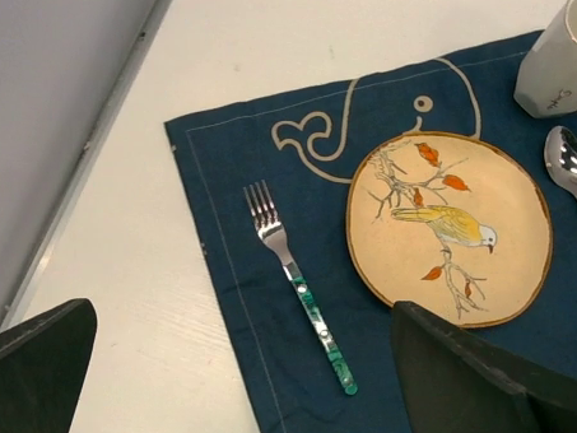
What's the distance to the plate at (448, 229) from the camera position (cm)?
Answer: Maybe 49.0 cm.
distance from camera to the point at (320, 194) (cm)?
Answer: About 50.2 cm.
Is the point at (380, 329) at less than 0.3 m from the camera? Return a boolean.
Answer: false
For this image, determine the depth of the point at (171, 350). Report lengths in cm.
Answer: That's 43.9 cm.
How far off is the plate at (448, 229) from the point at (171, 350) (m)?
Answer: Somewhere around 0.287 m.
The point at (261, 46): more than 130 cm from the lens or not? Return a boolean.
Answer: false
